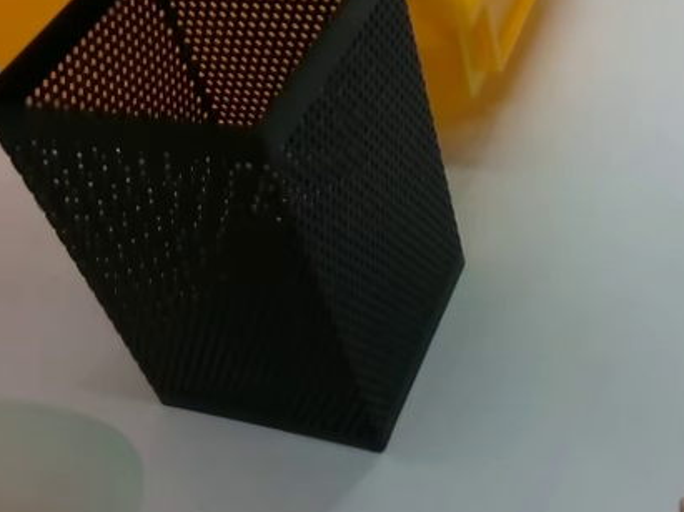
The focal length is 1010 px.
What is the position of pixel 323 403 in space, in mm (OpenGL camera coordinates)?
(-5, -37, -255)

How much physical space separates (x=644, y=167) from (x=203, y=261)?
0.15m

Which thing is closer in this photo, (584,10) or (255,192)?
(255,192)

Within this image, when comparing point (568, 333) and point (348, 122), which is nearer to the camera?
point (348, 122)

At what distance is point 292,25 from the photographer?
10.20 inches

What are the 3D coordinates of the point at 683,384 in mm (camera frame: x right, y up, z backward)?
(87, -33, -255)

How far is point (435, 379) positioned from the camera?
27.5 centimetres

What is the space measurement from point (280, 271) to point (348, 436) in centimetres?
6.3

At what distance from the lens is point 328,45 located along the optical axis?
0.681 feet

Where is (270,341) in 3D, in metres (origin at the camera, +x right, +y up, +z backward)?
(-0.017, -0.021, -0.243)

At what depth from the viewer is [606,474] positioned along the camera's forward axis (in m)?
0.24

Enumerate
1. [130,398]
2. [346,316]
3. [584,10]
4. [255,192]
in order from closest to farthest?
1. [255,192]
2. [346,316]
3. [130,398]
4. [584,10]

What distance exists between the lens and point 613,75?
0.35 m

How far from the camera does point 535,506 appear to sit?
24.2 centimetres

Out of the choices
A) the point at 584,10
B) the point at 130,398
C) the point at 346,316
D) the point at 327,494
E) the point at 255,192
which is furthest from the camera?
the point at 584,10

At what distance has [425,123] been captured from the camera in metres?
0.26

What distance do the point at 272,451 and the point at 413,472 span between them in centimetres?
4.0

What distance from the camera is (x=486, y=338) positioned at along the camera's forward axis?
0.28 meters

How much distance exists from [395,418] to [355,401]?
2.2cm

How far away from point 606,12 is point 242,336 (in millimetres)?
210

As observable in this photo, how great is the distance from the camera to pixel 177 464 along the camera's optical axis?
27.6 cm

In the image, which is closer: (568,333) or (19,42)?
(568,333)
